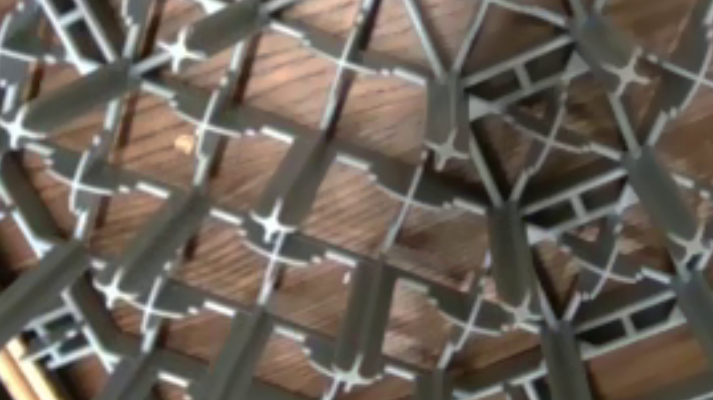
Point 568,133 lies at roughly 30.7 cm from the camera.
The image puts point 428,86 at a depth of 30.2 cm.
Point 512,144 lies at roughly 31.2 cm from the camera.
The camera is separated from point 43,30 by 31.7 cm.
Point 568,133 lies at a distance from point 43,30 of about 19.4 cm.
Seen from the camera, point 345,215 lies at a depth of 33.6 cm.
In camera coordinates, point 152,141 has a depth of 33.4 cm.
